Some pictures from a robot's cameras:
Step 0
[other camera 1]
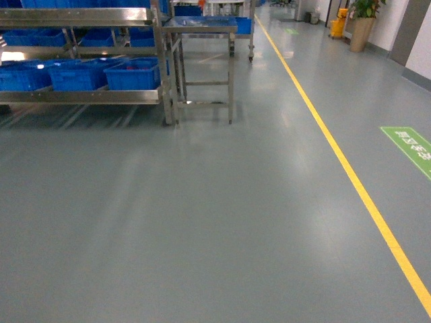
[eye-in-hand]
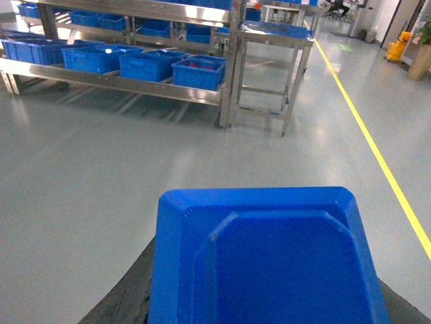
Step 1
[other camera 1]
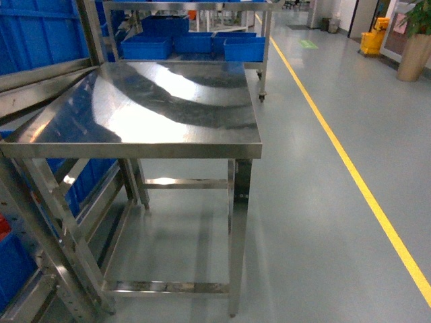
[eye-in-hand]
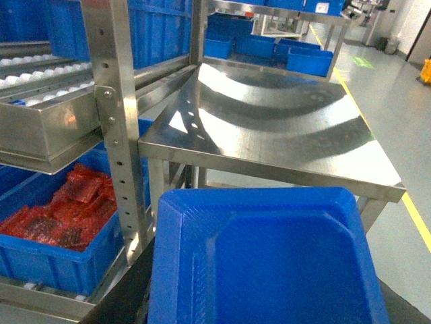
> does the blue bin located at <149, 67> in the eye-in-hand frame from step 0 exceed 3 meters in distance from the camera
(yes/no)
no
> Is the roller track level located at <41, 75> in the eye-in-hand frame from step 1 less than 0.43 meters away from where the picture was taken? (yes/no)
no
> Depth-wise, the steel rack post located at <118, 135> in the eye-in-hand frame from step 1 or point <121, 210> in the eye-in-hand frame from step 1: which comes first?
the steel rack post located at <118, 135> in the eye-in-hand frame from step 1
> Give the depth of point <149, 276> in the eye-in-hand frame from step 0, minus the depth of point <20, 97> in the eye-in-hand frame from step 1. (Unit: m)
-0.51 meters
